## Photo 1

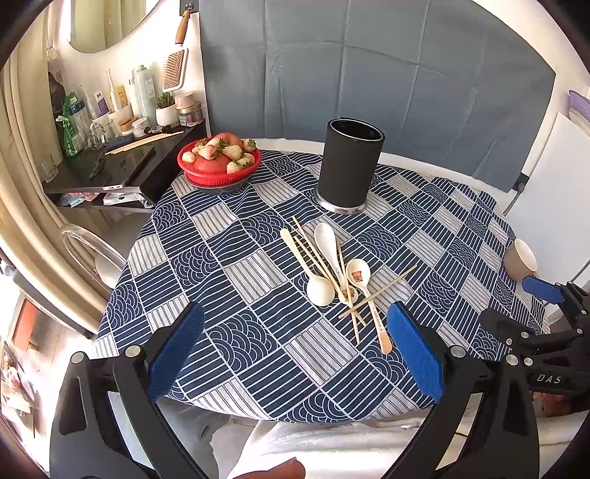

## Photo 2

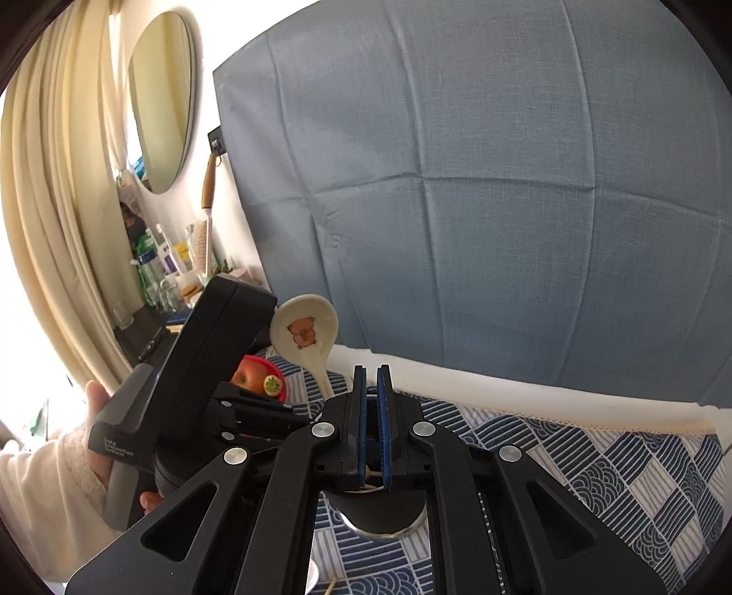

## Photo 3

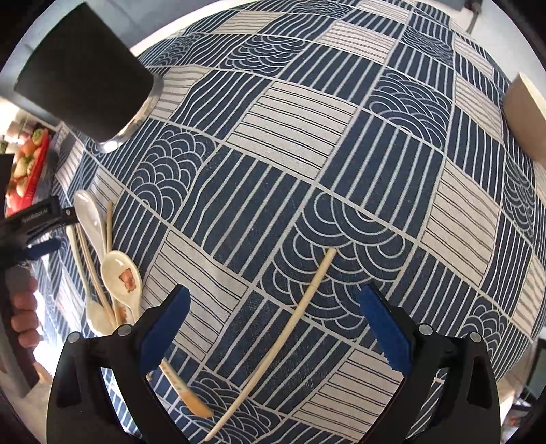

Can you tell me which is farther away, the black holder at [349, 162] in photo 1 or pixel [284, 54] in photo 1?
Pixel [284, 54] in photo 1
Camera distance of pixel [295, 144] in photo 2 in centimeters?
Approximately 36.7 cm
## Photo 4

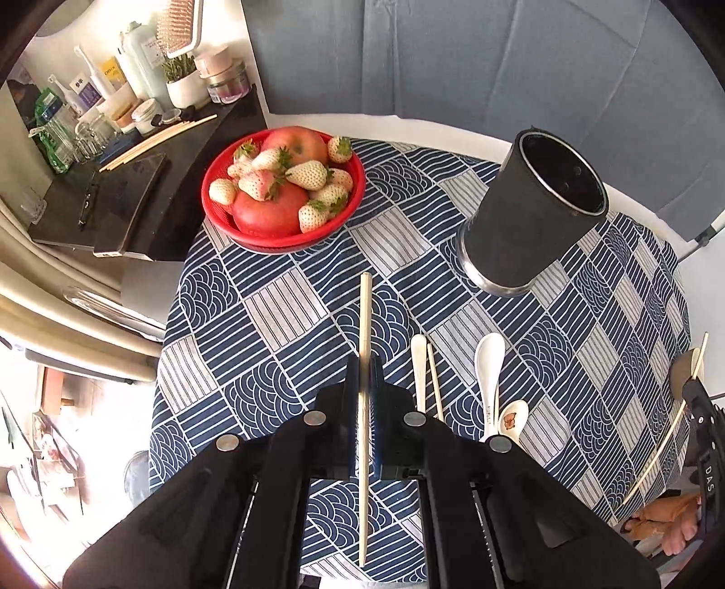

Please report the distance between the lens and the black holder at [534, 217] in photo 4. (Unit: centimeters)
Approximately 19.0 cm
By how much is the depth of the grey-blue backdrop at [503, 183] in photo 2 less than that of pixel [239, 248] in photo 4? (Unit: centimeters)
5.5 cm
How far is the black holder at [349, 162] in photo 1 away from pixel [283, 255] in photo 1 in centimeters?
Approximately 19.3 cm
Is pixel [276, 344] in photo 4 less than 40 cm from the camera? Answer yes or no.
Yes
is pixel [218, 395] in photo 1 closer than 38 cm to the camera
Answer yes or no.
Yes
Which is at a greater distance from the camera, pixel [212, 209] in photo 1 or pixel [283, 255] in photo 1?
Pixel [212, 209] in photo 1
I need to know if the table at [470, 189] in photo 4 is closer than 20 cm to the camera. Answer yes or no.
No
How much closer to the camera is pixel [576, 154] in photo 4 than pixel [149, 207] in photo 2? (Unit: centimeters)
56.3 cm
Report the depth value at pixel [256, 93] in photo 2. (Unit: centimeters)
Approximately 34.3 cm
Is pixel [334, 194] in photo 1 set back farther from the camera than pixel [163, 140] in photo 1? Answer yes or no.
No
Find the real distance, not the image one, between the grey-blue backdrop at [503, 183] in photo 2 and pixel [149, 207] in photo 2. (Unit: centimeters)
Approximately 107.3 cm
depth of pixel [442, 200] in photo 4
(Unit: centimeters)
Approximately 34.3 cm
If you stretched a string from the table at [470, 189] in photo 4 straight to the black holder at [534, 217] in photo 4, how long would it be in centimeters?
Approximately 18.8 cm
